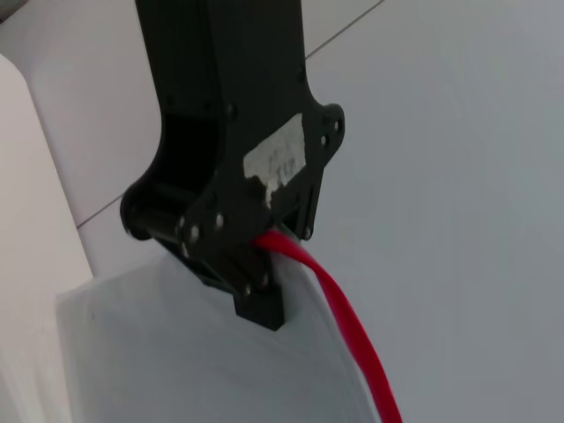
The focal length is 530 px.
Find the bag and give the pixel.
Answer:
(176, 353)

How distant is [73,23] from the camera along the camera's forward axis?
0.679m

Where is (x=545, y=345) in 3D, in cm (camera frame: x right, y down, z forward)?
(18.8, 9.7, 39.5)

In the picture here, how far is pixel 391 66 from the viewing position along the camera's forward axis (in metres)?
0.507

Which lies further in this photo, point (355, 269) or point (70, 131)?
point (70, 131)

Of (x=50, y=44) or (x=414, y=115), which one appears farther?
(x=50, y=44)

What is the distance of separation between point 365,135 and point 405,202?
0.078 metres

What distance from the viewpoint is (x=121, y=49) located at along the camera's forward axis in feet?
2.082

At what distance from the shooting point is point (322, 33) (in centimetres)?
54.7

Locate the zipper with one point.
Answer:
(352, 338)

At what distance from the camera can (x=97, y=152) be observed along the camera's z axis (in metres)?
0.613

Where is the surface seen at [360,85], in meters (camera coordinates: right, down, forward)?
(0.070, -0.123, 0.515)

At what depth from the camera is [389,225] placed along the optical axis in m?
0.464

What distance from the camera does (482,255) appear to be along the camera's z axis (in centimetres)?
42.6

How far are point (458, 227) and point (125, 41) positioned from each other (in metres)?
0.440

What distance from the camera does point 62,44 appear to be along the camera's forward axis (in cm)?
67.7

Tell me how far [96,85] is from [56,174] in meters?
0.115

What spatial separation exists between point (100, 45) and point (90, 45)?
0.015 metres
